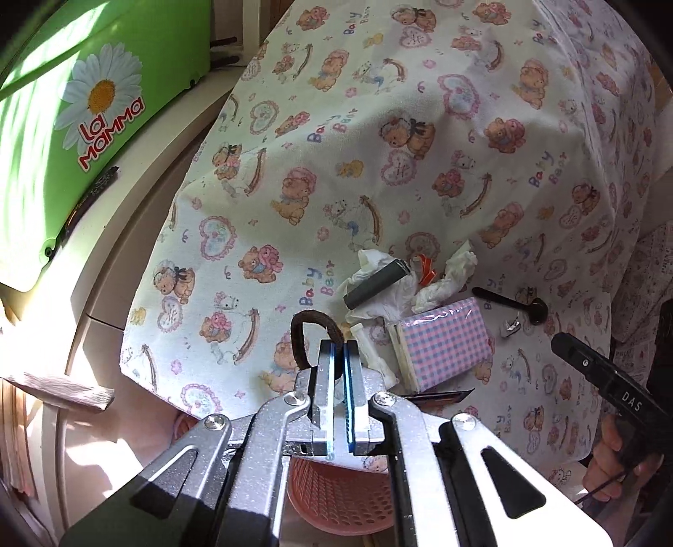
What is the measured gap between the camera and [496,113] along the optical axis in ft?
0.408

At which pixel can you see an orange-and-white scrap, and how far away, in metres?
(427, 269), 0.190 metres

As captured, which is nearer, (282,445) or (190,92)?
(282,445)

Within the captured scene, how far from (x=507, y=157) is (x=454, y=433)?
180 millimetres

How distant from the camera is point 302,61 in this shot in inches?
6.71

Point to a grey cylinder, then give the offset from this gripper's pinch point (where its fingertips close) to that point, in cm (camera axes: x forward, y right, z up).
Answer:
[374, 282], offset (4.7, 2.8, 3.3)

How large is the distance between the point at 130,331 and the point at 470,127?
29.8 centimetres

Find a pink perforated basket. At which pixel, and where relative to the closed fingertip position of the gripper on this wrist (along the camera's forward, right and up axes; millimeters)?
(337, 497), offset (261, 5, -407)

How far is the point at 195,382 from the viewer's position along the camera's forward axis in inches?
6.23

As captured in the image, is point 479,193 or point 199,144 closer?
point 479,193

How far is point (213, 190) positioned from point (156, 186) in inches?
4.62

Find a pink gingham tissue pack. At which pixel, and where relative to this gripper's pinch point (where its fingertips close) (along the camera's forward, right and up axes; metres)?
(446, 341), offset (0.036, 0.079, -0.008)

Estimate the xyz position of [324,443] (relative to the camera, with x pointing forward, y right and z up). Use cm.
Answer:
(6.6, -0.3, -4.8)

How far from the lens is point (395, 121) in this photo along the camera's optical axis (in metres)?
0.138

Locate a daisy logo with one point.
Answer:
(63, 118)

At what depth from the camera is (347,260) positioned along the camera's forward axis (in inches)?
8.13

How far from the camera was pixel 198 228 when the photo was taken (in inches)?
7.38

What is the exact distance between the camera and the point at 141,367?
0.152 metres

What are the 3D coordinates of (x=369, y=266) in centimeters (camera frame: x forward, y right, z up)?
(18.1, 2.4, 1.0)

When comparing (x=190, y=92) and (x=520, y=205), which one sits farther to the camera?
(x=190, y=92)

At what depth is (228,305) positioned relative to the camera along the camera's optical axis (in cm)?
18.3

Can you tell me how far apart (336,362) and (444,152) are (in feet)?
0.497
